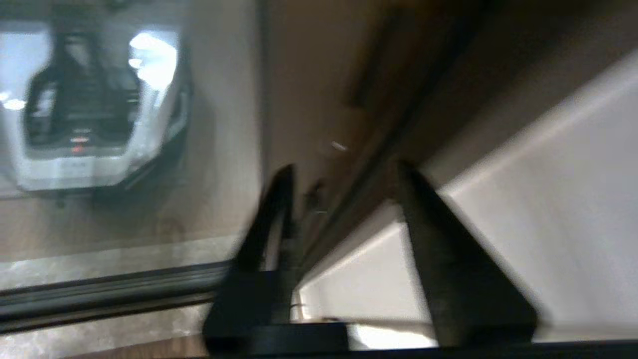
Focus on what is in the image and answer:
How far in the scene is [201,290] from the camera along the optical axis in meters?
0.990

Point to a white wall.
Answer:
(548, 174)
